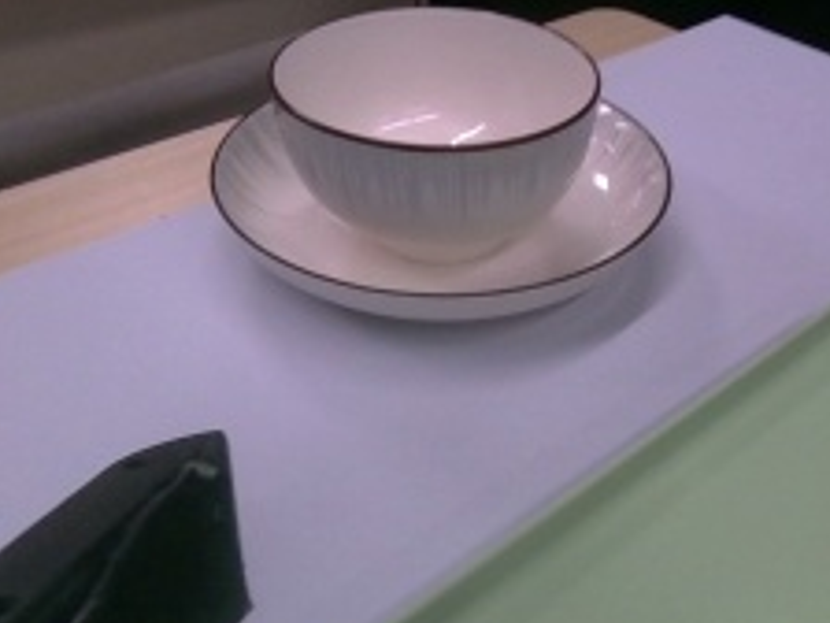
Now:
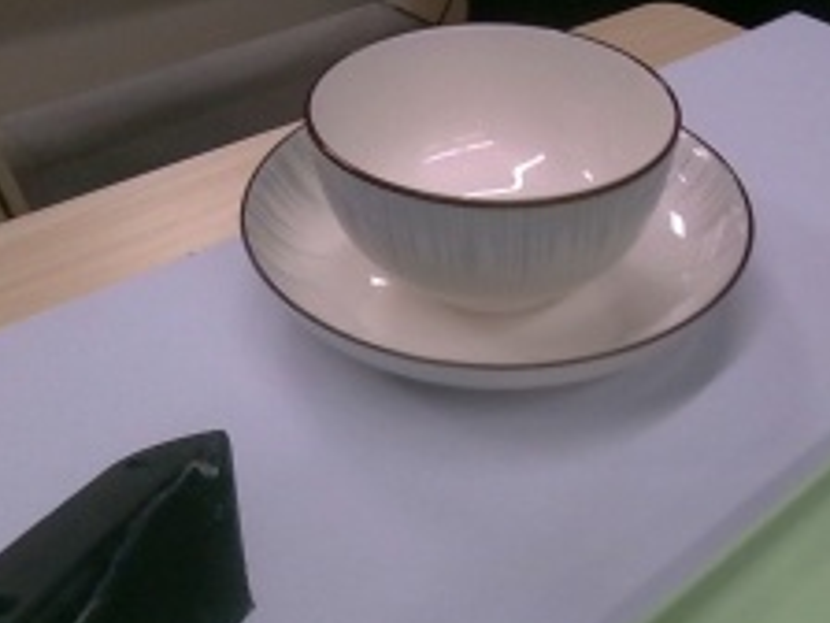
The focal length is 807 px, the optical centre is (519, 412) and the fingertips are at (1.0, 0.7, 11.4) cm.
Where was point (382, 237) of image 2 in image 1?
[338, 186]
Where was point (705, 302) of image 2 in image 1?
[626, 242]
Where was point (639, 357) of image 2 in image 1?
[567, 285]
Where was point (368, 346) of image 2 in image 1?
[331, 282]
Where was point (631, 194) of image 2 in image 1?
[556, 147]
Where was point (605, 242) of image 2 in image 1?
[535, 189]
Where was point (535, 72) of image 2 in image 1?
[473, 49]
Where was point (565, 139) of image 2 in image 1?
[500, 109]
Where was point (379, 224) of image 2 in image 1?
[335, 173]
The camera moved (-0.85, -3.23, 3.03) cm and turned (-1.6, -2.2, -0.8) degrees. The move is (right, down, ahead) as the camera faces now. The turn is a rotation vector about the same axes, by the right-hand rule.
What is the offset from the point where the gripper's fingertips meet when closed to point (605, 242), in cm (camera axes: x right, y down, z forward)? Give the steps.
Same point in image 1: (535, 189)
Lens distortion: small
Without the rotation = (535, 189) rotated by (1.6, 2.2, 0.8) degrees = (570, 165)
Disparity in y = 165 - 242 = -77 px
Pixels from centre = 165 - 412 = -247 px
Depth = (focal length × move down - pixels from centre × move ahead) / disparity = (807 × (-3.23) - (-247) × 3.03) / (-77) = (-2606.61 - (-748.41)) / (-77) = -1858.2 / (-77) = 24.1 cm
Right of the camera = (x - centre x) × depth / focal length = (605 - 519) × 24.1 / 807 = 2.6 cm
Down from the camera = (y - centre y) × depth / focal length = (242 - 412) × 24.1 / 807 = -5.1 cm
Offset = (right, down, depth) - fingertips = (2.6, -5.1, 24.1) - (1.0, 0.7, 11.4) = (1.6, -5.8, 12.7) cm
Is that point where the fingertips would close? no
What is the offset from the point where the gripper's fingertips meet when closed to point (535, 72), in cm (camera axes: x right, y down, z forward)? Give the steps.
Same point in image 1: (473, 49)
Lens distortion: small
Without the rotation = (473, 49) rotated by (1.6, 2.2, 0.8) degrees = (509, 22)
Disparity in y = 22 - 72 = -50 px
Pixels from centre = 22 - 412 = -390 px
Depth = (focal length × move down - pixels from centre × move ahead) / disparity = (807 × (-3.23) - (-390) × 3.03) / (-50) = (-2606.61 - (-1181.7)) / (-50) = -1424.91 / (-50) = 28.5 cm
Right of the camera = (x - centre x) × depth / focal length = (535 - 519) × 28.5 / 807 = 0.6 cm
Down from the camera = (y - centre y) × depth / focal length = (72 - 412) × 28.5 / 807 = -12.0 cm
Offset = (right, down, depth) - fingertips = (0.6, -12.0, 28.5) - (1.0, 0.7, 11.4) = (-0.4, -12.7, 17.1) cm
Is that point where the fingertips would close? no
